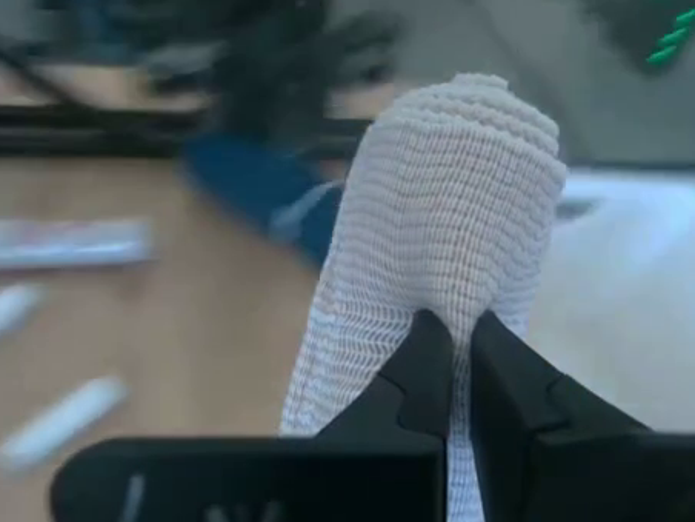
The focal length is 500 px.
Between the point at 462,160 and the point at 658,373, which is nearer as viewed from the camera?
the point at 462,160

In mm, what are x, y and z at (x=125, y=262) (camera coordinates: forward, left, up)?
(529, 224, -2)

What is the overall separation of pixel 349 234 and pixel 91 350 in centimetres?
41.3

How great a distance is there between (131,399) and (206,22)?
12.19 inches

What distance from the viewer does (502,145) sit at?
0.367ft

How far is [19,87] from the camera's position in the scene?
62.6 cm

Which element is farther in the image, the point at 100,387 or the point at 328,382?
the point at 100,387

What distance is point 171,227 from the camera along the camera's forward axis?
568 mm

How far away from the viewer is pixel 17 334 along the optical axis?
462 millimetres

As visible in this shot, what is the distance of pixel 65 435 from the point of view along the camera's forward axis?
1.357 ft

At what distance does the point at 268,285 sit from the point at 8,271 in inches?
9.49

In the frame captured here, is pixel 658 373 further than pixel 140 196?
No

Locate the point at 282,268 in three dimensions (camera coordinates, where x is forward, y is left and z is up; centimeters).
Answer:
(56.0, 7.0, -0.8)

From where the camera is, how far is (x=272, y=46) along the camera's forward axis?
1.155ft

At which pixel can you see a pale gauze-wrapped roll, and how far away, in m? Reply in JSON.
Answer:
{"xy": [449, 216], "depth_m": 0.113}

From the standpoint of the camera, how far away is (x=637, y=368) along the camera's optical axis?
1.514 ft

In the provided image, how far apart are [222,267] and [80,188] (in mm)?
185

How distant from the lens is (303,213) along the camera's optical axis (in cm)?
52.6
